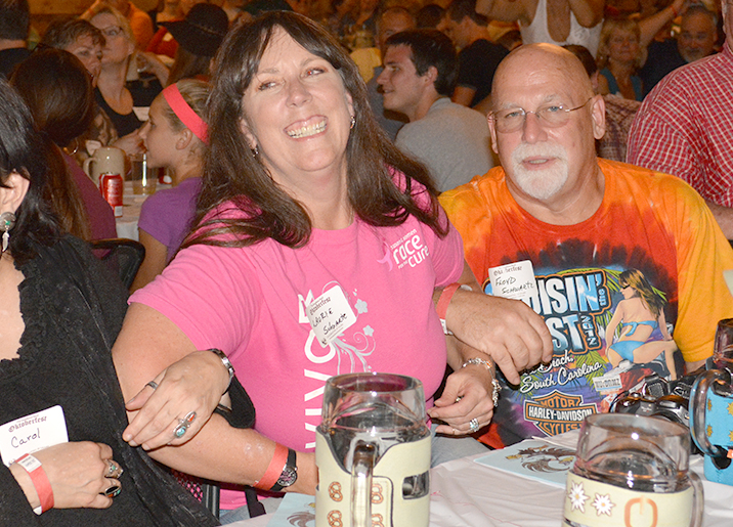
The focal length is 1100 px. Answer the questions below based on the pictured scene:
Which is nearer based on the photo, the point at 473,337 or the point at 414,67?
the point at 473,337

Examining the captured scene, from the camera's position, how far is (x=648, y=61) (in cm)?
819

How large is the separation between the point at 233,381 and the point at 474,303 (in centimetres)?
53

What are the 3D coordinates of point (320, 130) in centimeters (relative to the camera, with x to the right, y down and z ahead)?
(-9, -25, 208)

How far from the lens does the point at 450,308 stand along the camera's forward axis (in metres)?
2.16

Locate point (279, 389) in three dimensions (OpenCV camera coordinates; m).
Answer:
(-0.15, 0.22, 1.96)

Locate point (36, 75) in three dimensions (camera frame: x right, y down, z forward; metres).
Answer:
(-1.04, -0.59, 3.40)

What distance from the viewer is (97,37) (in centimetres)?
544

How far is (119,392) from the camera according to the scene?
1876 mm

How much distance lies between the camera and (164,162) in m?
4.00

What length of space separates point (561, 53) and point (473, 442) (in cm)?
92

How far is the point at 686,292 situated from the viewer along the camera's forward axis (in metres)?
2.51

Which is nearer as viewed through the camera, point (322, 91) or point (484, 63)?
point (322, 91)

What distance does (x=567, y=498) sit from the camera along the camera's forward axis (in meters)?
1.21

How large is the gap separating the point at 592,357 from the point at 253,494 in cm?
83

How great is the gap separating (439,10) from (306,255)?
7.15m

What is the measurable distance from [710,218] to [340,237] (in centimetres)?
98

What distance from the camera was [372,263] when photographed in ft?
6.90

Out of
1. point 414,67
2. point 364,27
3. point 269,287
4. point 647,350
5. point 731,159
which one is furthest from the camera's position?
point 364,27

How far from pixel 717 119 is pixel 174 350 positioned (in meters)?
2.09

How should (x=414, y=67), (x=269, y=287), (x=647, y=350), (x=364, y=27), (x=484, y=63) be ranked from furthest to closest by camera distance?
(x=364, y=27), (x=484, y=63), (x=414, y=67), (x=647, y=350), (x=269, y=287)

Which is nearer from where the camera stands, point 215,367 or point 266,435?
point 215,367

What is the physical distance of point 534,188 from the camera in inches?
97.3
